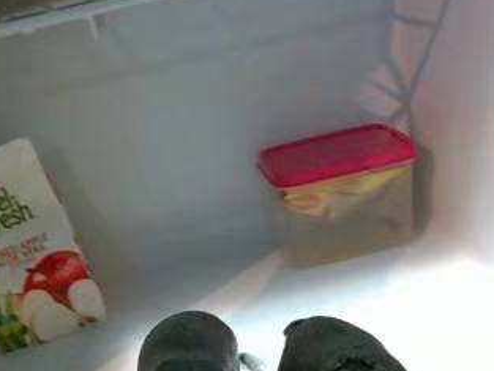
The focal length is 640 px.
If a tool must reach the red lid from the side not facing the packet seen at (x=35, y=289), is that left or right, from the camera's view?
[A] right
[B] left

A

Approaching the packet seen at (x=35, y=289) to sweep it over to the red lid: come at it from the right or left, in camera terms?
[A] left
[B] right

A

